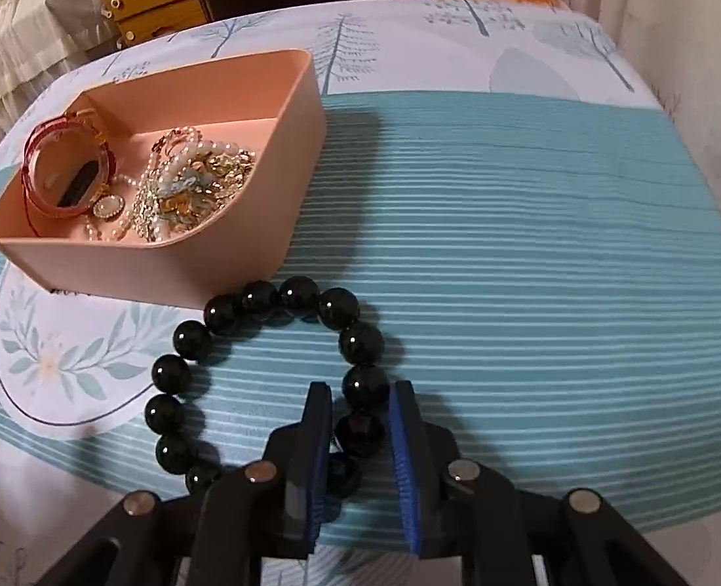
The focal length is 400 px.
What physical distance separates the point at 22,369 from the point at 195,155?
5.93 inches

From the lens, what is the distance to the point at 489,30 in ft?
0.847

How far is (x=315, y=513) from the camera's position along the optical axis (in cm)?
7.4

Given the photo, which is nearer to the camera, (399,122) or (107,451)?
(107,451)

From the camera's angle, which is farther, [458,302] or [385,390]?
[458,302]

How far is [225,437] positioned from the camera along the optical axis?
0.429 ft

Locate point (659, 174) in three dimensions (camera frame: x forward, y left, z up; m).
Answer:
(0.167, -0.164, 0.064)

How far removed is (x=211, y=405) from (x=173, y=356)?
0.023 metres

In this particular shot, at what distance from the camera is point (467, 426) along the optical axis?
12.4 cm

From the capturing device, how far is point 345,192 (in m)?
0.181

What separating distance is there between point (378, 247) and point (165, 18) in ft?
3.835

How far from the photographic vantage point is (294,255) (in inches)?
6.56

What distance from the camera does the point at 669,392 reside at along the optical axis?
11.5cm

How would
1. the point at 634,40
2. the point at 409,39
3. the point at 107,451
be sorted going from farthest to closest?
the point at 634,40 > the point at 409,39 > the point at 107,451

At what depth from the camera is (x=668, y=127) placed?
185mm

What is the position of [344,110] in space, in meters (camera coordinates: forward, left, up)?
(0.215, 0.009, 0.106)

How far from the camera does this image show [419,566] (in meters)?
0.103

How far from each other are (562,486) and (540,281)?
0.255 feet

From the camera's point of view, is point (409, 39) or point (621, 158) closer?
point (621, 158)

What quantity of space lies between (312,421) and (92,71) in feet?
1.636

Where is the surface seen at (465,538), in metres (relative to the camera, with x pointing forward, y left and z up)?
(0.062, -0.019, -0.045)

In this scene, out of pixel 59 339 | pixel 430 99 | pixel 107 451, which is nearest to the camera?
pixel 107 451
